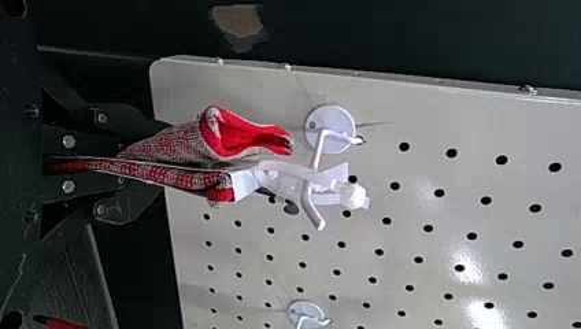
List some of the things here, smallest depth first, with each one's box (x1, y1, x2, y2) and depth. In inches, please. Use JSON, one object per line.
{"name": "white wall hook", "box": [300, 106, 369, 230], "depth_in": 7.7}
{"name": "white pegboard", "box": [151, 56, 581, 329], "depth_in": 7.9}

